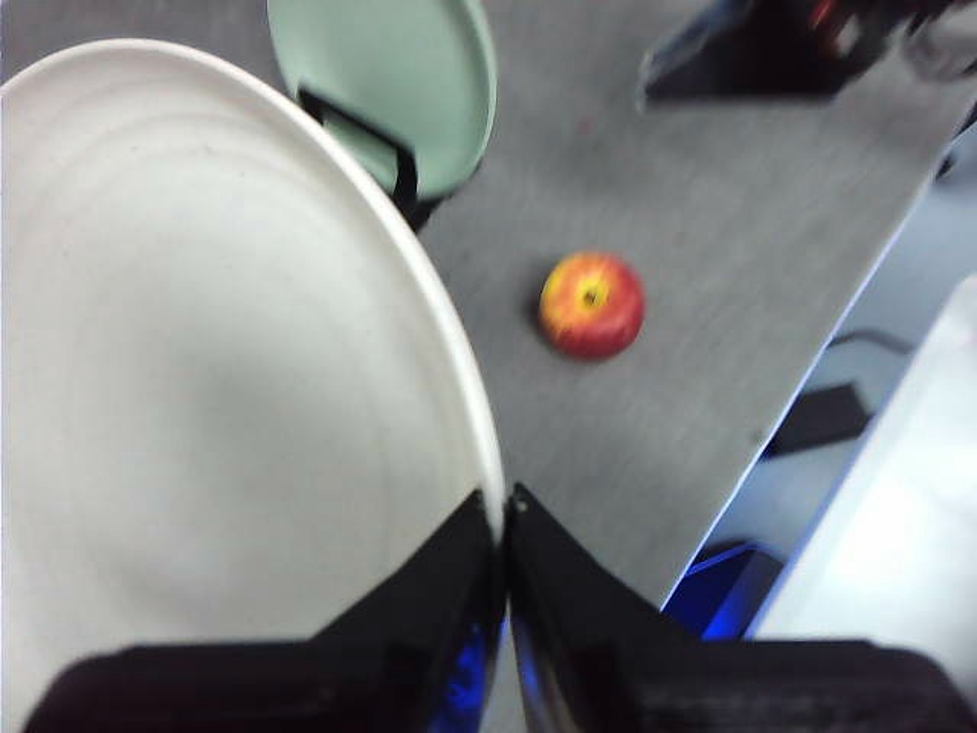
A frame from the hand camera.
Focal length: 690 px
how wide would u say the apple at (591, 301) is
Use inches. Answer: 2.8in
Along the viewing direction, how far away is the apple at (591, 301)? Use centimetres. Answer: 47.3cm
